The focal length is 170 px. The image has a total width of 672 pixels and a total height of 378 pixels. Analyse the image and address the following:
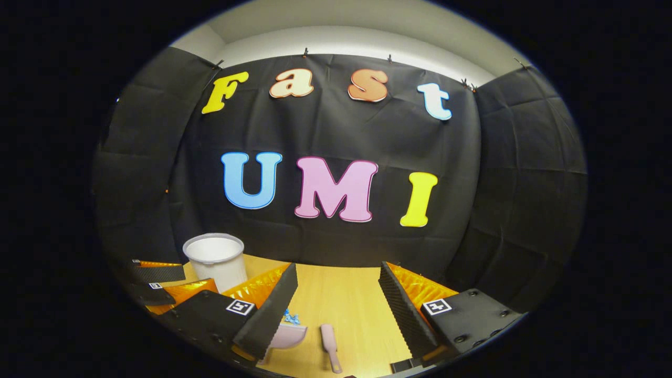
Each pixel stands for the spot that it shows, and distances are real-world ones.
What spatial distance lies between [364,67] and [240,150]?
35.27 inches

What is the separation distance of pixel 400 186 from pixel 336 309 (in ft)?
2.35

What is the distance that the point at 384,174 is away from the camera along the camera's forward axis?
31.50 inches

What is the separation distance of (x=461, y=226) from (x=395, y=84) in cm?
103.4

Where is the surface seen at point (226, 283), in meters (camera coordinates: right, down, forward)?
(-0.387, 0.355, 0.406)

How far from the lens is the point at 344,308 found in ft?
1.74

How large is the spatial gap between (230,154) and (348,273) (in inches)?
39.28

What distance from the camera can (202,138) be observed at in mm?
746

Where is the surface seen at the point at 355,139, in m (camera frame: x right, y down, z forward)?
(0.090, -0.297, 0.775)

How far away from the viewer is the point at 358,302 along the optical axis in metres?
0.57

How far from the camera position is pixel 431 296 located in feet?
0.23

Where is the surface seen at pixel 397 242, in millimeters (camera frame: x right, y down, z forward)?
(338, 311, 859)

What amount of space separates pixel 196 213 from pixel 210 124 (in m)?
0.66

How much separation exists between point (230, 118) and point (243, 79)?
332mm

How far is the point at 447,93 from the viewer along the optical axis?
707 mm

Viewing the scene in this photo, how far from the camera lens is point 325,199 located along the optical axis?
2.710ft

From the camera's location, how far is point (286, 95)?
0.73 meters

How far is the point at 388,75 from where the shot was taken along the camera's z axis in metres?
0.71
